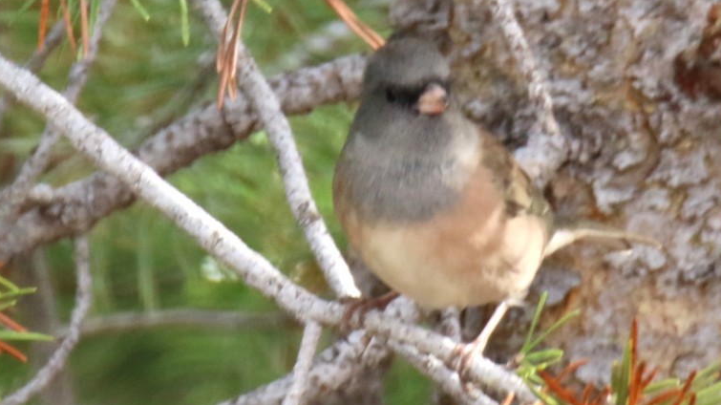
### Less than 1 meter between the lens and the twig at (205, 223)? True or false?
True.

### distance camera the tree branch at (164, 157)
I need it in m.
0.735 meters.

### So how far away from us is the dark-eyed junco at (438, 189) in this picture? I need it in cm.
70.2 centimeters.

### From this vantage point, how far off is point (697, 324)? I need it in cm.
69.4 centimeters.

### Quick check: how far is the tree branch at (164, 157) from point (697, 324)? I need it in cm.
20.2 centimeters.

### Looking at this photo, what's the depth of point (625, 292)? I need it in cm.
69.6 centimeters.

